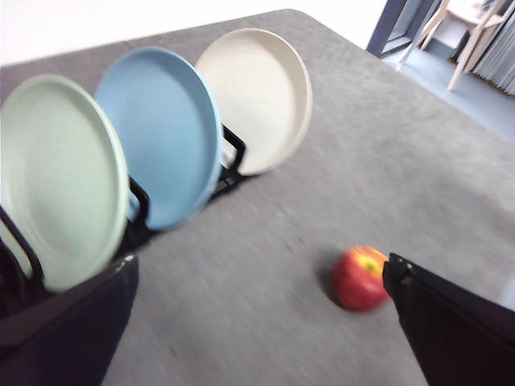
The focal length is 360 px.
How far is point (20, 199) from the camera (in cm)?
40.1
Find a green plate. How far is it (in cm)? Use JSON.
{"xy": [59, 181], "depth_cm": 38.6}
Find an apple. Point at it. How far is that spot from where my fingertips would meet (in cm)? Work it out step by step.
Where the fingertips would meet: pixel (263, 267), depth ≈ 13.3 cm
Apple: pixel (360, 277), depth ≈ 41.7 cm
Ahead = object depth − fingertip depth = 41.7 − 13.3 = 28.4 cm
Right of the fingertips ≈ 11.0 cm
Down from the fingertips ≈ 6.8 cm
Straight-line distance = √(ahead² + right² + down²) = √(28.4² + 11.0² + 6.8²) = 31.2 cm
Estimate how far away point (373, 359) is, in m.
0.422
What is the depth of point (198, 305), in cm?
41.4
